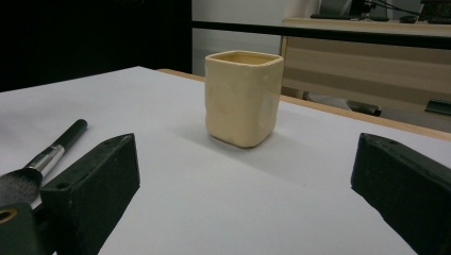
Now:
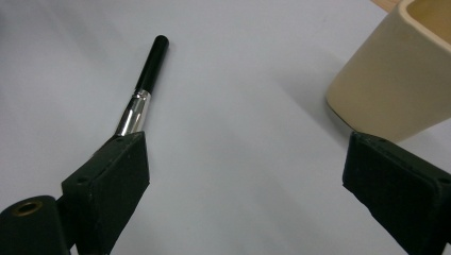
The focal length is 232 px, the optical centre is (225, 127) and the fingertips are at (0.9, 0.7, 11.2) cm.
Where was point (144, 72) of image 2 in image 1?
[63, 136]
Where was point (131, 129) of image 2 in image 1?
[40, 165]
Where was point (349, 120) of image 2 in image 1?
[230, 141]
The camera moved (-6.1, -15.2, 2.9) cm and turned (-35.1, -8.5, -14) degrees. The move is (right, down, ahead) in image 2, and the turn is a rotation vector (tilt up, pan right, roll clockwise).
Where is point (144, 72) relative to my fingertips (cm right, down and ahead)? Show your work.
Same point in image 1: (63, 136)
Lens distortion: small
Without the rotation = (63, 136) rotated by (35.1, 8.5, 14) degrees = (101, -60)
Parallax in y = -60 - 72 = -132 px
Pixels from centre = -60 - 127 = -187 px
Depth = (focal length × move down - pixels from centre × move ahead) / parallax = (232 × (-15.2) - (-187) × 2.9) / (-132) = (-3526.4 - (-542.3)) / (-132) = -2984.1 / (-132) = 22.6 cm
Right of the camera = (x - centre x) × depth / focal length = (144 - 225) × 22.6 / 232 = -7.9 cm
Down from the camera = (y - centre y) × depth / focal length = (72 - 127) × 22.6 / 232 = -5.4 cm
From the fingertips = (right, down, depth) - fingertips = (-7.9, -5.4, 22.6) - (0.9, 0.7, 11.2) = (-8.8, -6.1, 11.4) cm
If I closed now, would that point be between the fingertips? no
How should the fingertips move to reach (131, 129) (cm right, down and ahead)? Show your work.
Same point in image 1: (40, 165)
Lens distortion: small
Without the rotation = (40, 165) rotated by (35.1, 8.5, 14) degrees = (83, -27)
Parallax in y = -27 - 129 = -156 px
Pixels from centre = -27 - 127 = -154 px
Depth = (focal length × move down - pixels from centre × move ahead) / parallax = (232 × (-15.2) - (-154) × 2.9) / (-156) = (-3526.4 - (-446.6)) / (-156) = -3079.8 / (-156) = 19.7 cm
Right of the camera = (x - centre x) × depth / focal length = (131 - 225) × 19.7 / 232 = -8.0 cm
Down from the camera = (y - centre y) × depth / focal length = (129 - 127) × 19.7 / 232 = 0.2 cm
From the fingertips = (right, down, depth) - fingertips = (-8.0, 0.2, 19.7) - (0.9, 0.7, 11.2) = (-8.9, -0.5, 8.5) cm
If I closed now, would that point be between the fingertips? no
